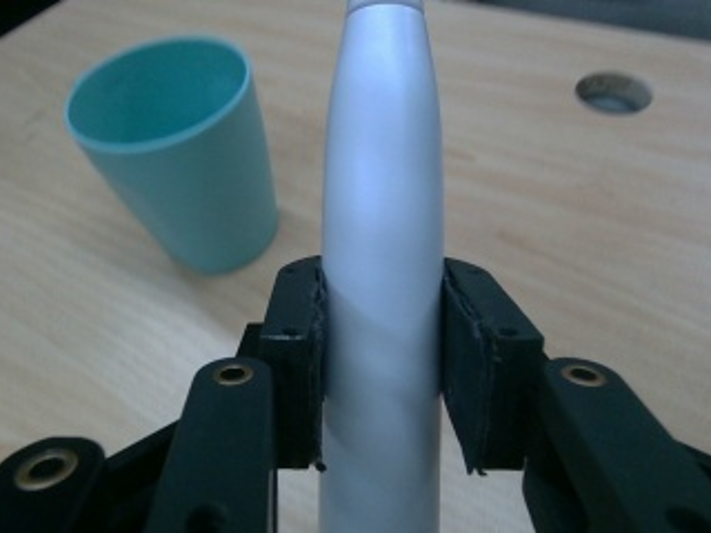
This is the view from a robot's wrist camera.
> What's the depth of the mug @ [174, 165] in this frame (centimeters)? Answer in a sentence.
The depth of the mug @ [174, 165] is 20cm.
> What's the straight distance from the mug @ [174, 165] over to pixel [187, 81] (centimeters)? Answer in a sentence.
distance from the mug @ [174, 165] to pixel [187, 81] is roughly 8cm
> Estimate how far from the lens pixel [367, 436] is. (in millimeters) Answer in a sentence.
From the viewpoint of this photo, pixel [367, 436] is 90mm away.
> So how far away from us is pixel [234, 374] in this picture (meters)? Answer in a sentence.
The range from the camera to pixel [234, 374] is 0.07m.
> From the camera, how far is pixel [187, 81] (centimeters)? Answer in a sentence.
In camera coordinates, pixel [187, 81] has a depth of 25cm.
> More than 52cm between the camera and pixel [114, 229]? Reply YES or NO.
NO
